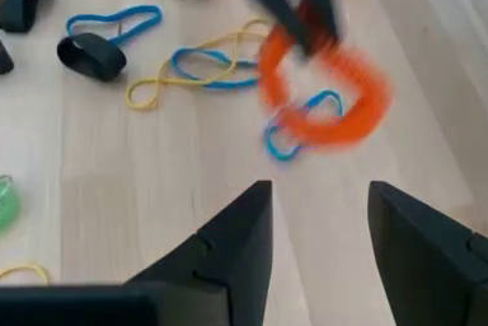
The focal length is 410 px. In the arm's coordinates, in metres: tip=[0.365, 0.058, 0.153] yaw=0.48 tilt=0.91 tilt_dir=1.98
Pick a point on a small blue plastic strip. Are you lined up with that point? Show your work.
Small blue plastic strip: pixel (281, 155)
Going straight down, the gripper lands at: (279, 300)
Error right in the image ≈ 0.001 m
Error up in the image ≈ 0.097 m
Image right, in the arm's axes = (cos(yaw), sin(yaw)) = (cos(0.48), sin(0.48)) = (0.887, 0.462)
Image up, in the arm's axes = (-sin(yaw), cos(yaw)) = (-0.462, 0.887)
Move = error right × image right + error up × image up = 0.001 × (0.887, 0.462) + 0.097 × (-0.462, 0.887) = (-0.044, 0.087) m
Target = tip + move = (0.365, 0.058) + (-0.044, 0.087) = (0.321, 0.145) m
Length of the move = √((-0.044)² + 0.087²) = 0.097 m
Lined up (within 0.02 m)? 0.097 ≥ 0.02, so no
